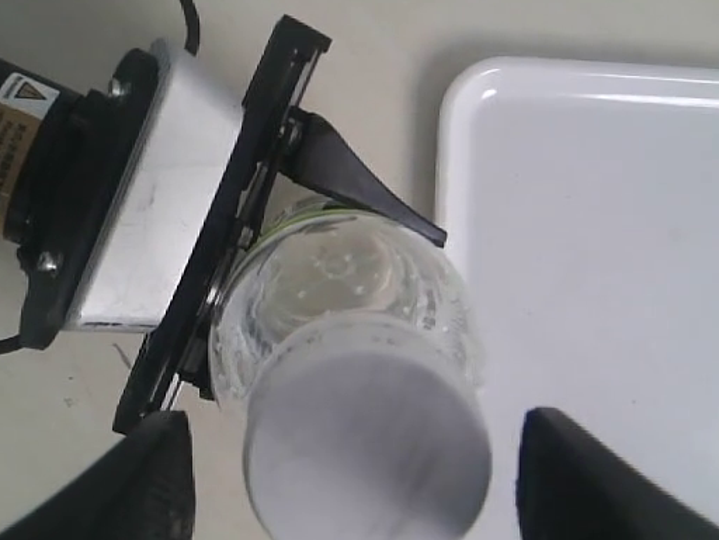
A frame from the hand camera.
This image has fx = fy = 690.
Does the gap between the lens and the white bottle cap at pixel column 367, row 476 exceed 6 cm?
yep
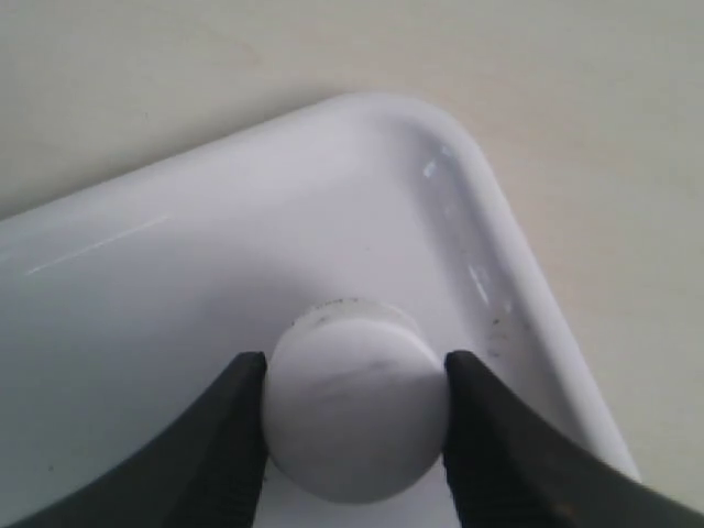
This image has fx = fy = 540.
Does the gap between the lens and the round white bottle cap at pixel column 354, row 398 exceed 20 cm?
nope
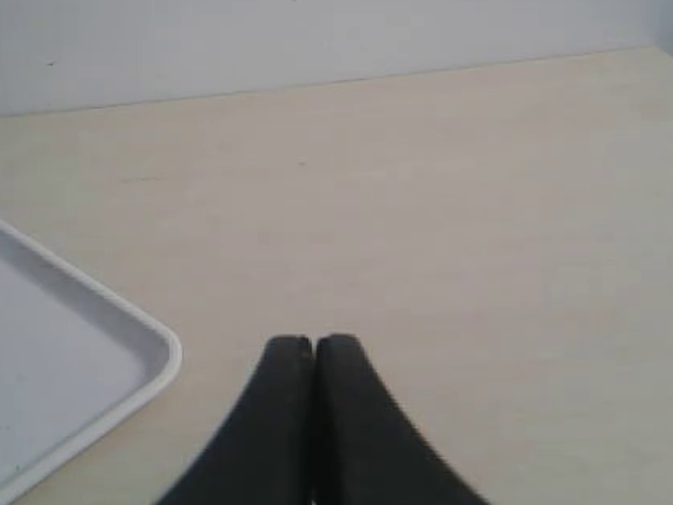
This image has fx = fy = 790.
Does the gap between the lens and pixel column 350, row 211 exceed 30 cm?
yep
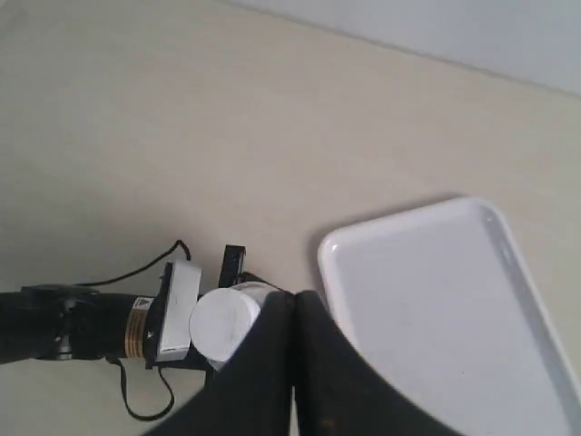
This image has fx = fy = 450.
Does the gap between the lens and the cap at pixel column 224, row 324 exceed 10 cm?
yep
